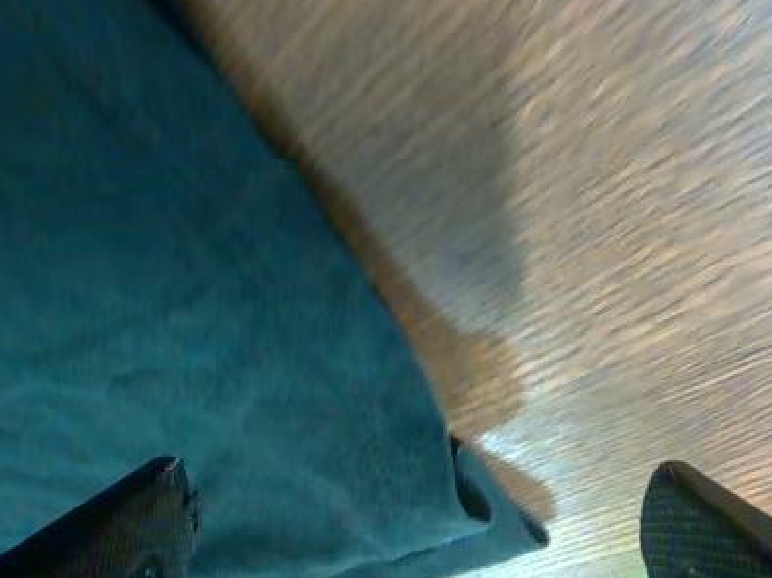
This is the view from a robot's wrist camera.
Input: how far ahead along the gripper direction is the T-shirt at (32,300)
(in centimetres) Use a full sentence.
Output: Depth-wise, along the approach, the T-shirt at (32,300) lies in front of the fingers by 8.0 centimetres.
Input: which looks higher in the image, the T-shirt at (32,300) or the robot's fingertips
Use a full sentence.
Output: The T-shirt at (32,300) is higher in the image.
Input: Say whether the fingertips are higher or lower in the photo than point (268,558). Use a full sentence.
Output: The fingertips are higher in the photo.
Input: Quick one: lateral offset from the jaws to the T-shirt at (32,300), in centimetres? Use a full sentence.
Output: Measured left/right from the fingertips, the T-shirt at (32,300) sits 10.6 centimetres to the left.
